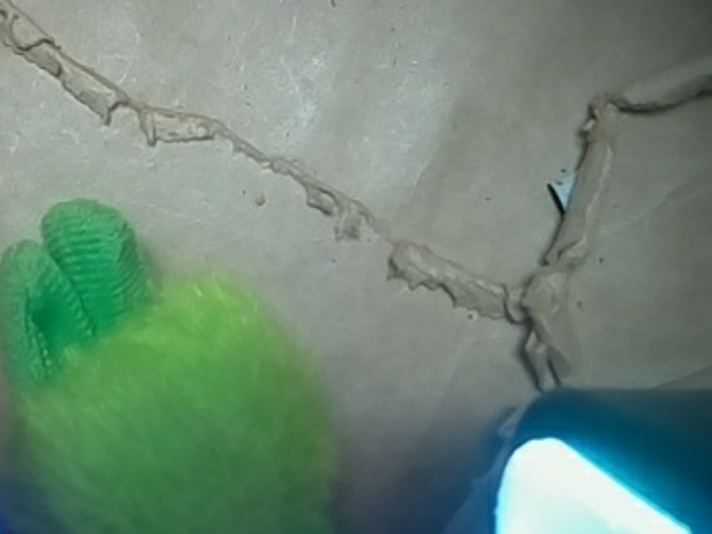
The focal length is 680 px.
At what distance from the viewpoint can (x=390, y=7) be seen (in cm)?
10.9

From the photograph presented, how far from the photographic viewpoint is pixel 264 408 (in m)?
0.083

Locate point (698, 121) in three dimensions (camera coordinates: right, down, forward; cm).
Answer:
(5.6, -2.4, 11.8)

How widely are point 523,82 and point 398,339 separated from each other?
1.80 inches

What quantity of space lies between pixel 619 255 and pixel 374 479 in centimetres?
5.3

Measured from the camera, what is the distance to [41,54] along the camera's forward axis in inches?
3.89

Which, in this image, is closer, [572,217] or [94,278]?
[94,278]

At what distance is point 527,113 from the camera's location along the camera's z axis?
11.3 cm

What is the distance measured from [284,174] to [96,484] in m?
0.055

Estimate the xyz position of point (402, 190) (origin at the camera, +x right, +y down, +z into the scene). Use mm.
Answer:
(8, -12, 111)

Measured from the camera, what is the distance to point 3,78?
0.098 metres

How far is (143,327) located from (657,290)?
0.270ft

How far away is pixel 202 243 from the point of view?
4.15 inches

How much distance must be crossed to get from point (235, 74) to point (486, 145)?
0.137 feet

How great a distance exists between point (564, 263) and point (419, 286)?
2.3 cm

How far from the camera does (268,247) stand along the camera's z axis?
107 millimetres

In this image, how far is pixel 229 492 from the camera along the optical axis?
0.263ft

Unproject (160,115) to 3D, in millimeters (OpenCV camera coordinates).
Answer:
(-30, -24, 103)

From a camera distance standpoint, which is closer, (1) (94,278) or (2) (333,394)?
(1) (94,278)

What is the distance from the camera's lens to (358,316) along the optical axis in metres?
0.110
